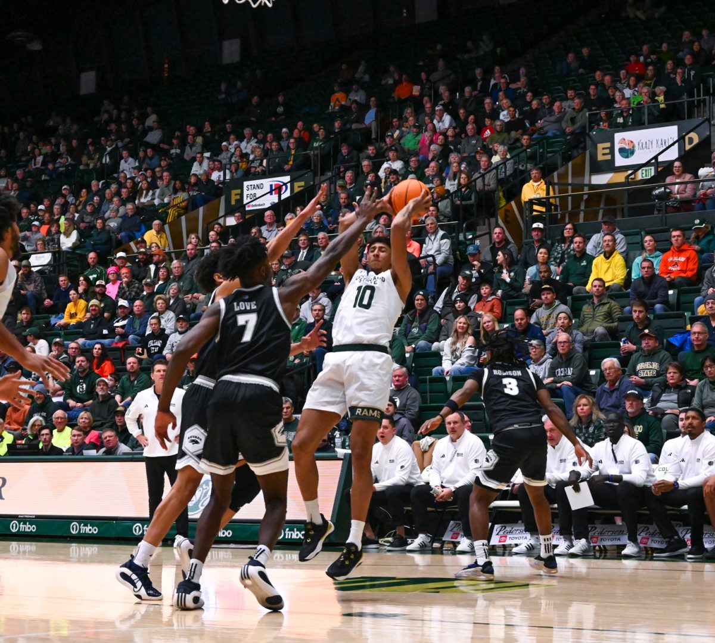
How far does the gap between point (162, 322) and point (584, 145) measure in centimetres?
794

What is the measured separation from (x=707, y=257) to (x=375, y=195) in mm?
7798

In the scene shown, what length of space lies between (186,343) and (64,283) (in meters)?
15.5

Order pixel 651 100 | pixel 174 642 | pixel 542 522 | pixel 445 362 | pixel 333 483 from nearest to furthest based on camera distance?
pixel 174 642, pixel 542 522, pixel 333 483, pixel 445 362, pixel 651 100

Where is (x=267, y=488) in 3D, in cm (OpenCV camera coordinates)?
(-51, 96, 565)

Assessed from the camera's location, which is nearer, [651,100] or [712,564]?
[712,564]

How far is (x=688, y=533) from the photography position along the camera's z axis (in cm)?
1013

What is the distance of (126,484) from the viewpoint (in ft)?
40.1

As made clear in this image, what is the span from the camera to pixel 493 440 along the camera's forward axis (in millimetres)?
7625

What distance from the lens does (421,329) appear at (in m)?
14.2

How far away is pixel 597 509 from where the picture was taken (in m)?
10.2

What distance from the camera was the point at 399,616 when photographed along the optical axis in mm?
5238

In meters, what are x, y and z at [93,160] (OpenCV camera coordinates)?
(-7.09, -4.33, 26.52)

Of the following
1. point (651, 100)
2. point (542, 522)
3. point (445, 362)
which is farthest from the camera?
point (651, 100)

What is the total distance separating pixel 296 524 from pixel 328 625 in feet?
20.2

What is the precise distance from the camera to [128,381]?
1539cm

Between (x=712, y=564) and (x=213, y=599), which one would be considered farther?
(x=712, y=564)

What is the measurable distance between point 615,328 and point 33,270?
45.3 feet

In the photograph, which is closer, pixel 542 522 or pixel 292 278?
pixel 292 278

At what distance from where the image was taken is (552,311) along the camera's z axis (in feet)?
42.6

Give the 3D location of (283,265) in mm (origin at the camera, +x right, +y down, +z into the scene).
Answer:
(-1248, -950, 16750)

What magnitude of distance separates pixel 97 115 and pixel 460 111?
14.4 m

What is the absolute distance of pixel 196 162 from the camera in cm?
2398
